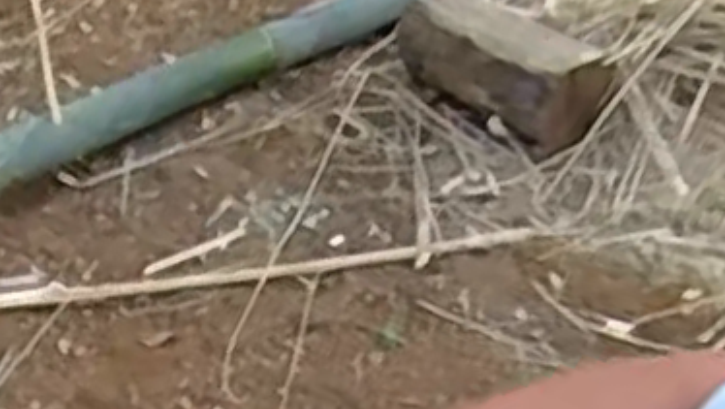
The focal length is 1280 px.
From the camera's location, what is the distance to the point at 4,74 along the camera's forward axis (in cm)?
190.5

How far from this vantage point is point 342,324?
54.18 inches

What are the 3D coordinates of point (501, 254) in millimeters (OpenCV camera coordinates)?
(156, 57, 1458)

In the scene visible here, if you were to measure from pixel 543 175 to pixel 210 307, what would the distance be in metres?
0.459

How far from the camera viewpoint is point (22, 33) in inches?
78.35

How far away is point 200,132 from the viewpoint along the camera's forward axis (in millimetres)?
1687

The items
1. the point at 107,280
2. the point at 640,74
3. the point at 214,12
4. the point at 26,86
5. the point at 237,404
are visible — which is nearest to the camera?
the point at 237,404

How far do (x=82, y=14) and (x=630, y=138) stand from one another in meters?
0.919

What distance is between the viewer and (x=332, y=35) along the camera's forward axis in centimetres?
183.2

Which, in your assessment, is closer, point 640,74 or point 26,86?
point 640,74

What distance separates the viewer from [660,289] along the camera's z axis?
1.407 meters

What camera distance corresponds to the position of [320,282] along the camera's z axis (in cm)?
143.4

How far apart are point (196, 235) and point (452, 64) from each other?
418mm

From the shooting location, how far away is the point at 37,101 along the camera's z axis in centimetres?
178.2

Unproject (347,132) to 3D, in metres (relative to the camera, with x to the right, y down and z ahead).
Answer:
(-0.020, -0.096, 1.713)

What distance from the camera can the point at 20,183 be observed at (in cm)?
161.4

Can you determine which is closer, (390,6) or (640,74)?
(640,74)

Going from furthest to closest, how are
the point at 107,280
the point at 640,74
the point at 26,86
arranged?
1. the point at 26,86
2. the point at 640,74
3. the point at 107,280

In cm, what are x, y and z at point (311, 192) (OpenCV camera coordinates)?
(-6.4, -1.4, 159.6)

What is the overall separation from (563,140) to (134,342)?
63.0 centimetres

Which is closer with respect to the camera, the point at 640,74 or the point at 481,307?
the point at 481,307

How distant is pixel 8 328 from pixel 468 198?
22.06 inches

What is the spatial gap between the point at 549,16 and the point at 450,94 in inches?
6.54
